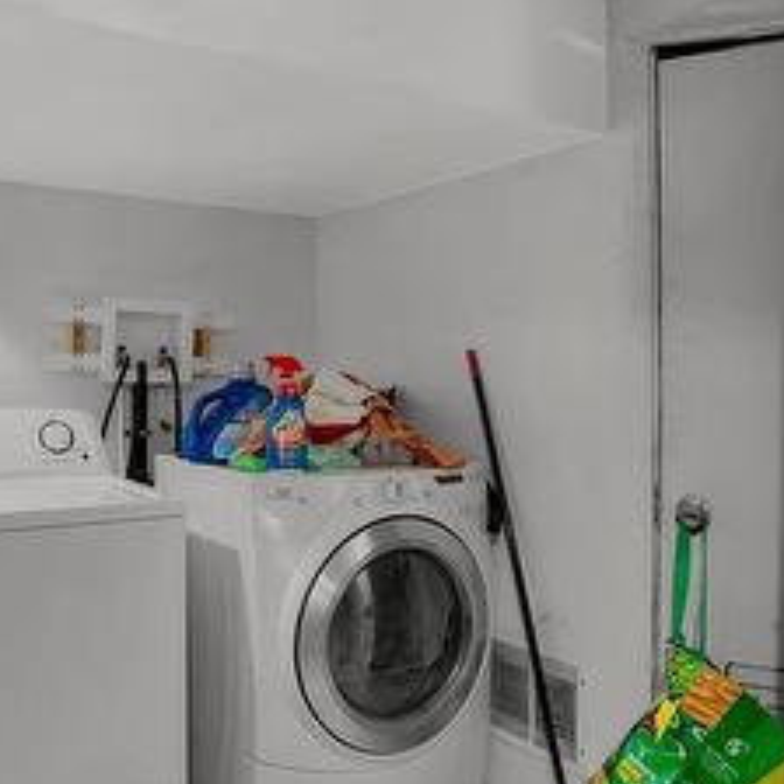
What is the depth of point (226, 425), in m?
2.482
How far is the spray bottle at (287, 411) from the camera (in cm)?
210.7
